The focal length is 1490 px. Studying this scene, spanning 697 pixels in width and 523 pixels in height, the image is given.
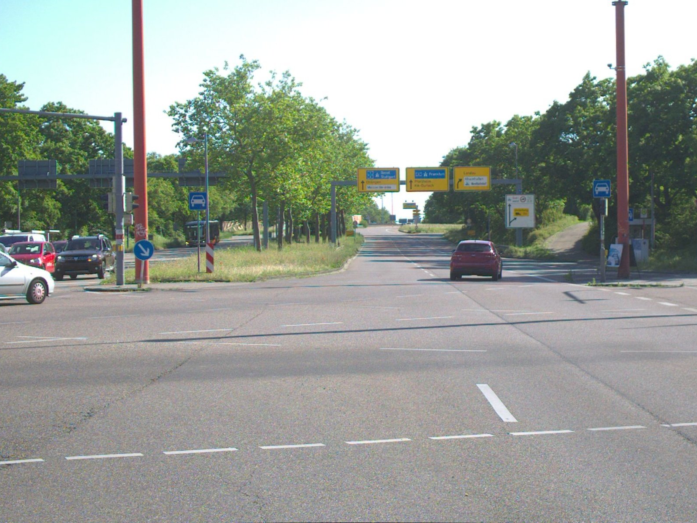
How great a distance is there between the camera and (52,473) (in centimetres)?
1009

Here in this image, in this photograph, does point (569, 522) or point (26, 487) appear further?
point (26, 487)

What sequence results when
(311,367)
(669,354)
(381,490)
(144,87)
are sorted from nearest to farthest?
(381,490)
(311,367)
(669,354)
(144,87)

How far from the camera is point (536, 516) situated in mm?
8408

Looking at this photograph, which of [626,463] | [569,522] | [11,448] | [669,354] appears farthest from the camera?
[669,354]

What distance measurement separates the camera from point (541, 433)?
12.1m

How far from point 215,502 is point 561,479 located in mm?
2377

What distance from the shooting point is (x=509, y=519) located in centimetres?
831

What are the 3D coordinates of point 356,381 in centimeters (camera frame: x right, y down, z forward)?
(9, 127, 1595)

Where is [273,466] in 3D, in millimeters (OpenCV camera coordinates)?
(-512, 1394, 10228)

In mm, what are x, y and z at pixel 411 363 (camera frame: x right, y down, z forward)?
(759, 1232, 18107)

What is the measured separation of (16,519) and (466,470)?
315cm

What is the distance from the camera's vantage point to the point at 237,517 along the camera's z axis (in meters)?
8.34

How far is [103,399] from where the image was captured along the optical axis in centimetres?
1410

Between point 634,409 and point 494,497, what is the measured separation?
188 inches

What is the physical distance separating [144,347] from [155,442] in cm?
891

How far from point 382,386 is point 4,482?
639cm

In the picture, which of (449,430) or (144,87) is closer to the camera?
(449,430)

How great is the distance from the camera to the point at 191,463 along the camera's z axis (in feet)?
34.2

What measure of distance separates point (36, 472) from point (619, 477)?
389cm

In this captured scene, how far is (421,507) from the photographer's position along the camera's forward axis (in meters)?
8.80

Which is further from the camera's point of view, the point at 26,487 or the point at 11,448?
the point at 11,448

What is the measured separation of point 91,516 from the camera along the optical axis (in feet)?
27.7
